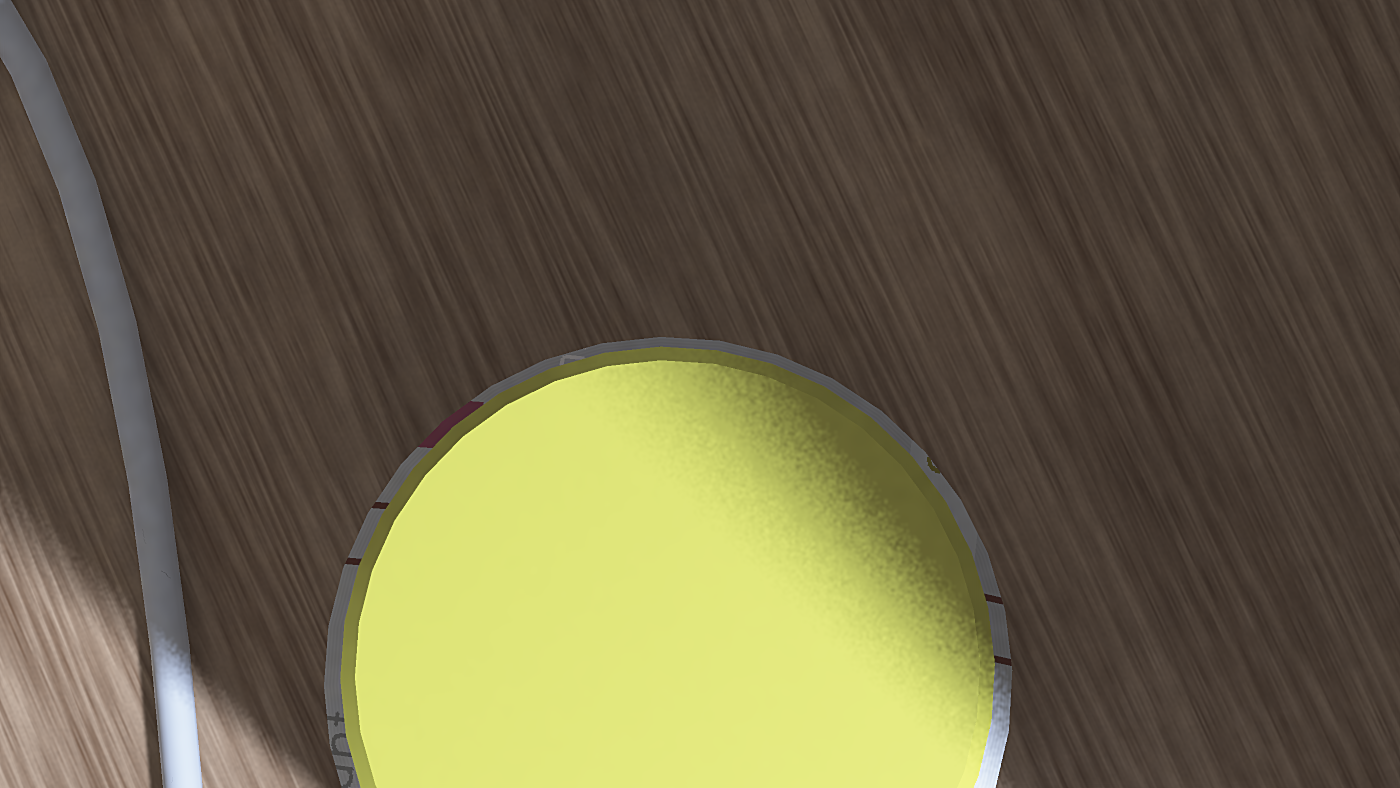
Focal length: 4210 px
The distance from the camera to pixel column 821, row 437 is 0.53 m.
Pixel column 715, row 617 lies at roughly 0.53 m from the camera.
The depth of pixel column 771, row 657 is 0.53 m.
From the viewpoint of this photo, pixel column 727, row 449 is 0.53 m away.
Weighing pixel column 442, row 450 against pixel column 154, row 455 for camera distance, the nearer is pixel column 442, row 450.
Between pixel column 727, row 449 and pixel column 715, row 617, the distance is 0.02 m.
In camera coordinates, pixel column 467, row 581 has a depth of 0.53 m.
The segment joining pixel column 467, row 581 and pixel column 771, row 657 has a length of 0.04 m.
